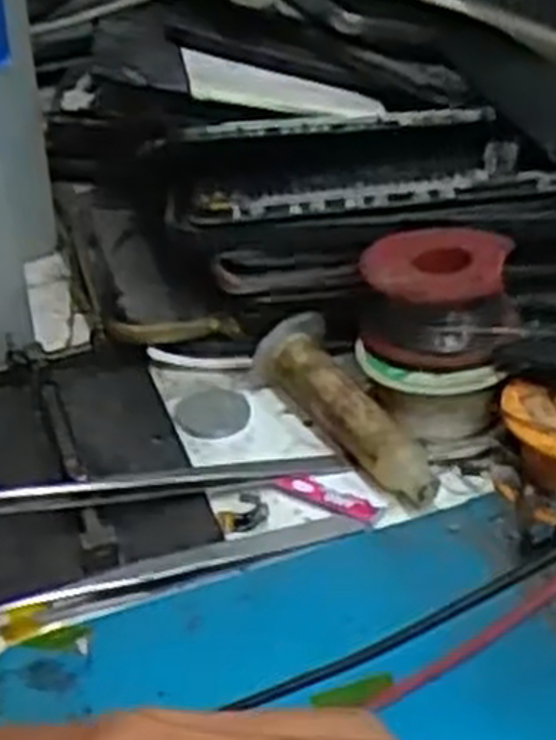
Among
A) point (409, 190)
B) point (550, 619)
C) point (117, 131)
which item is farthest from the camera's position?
point (117, 131)

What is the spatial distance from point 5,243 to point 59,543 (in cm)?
11.8

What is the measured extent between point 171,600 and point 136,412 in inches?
3.86

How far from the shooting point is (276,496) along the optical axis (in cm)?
38.3

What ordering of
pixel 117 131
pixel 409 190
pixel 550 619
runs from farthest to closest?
pixel 117 131
pixel 409 190
pixel 550 619

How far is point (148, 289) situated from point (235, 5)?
0.120m

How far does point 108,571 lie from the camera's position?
34.7cm

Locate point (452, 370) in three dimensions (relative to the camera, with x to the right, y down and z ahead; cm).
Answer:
(5.7, 0.1, 38.8)

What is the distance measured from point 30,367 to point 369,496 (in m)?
0.141

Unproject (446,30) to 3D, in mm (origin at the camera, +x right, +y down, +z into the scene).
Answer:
(62, -127, 466)

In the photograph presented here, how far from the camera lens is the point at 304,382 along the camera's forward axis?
41.4 centimetres

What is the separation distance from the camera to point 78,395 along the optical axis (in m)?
0.431

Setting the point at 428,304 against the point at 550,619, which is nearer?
the point at 550,619

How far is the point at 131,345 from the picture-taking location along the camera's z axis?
0.441 m

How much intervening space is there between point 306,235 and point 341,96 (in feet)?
0.255

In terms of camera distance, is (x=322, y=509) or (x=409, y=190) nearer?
(x=322, y=509)

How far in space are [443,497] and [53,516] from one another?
0.126 meters

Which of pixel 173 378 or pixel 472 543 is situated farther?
pixel 173 378

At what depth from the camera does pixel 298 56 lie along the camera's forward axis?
48.6 centimetres

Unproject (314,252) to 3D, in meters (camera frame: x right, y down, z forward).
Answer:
(0.013, -0.042, 0.432)

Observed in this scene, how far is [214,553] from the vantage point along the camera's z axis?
13.98 inches

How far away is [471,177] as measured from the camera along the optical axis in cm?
42.7

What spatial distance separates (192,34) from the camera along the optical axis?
49.0 centimetres
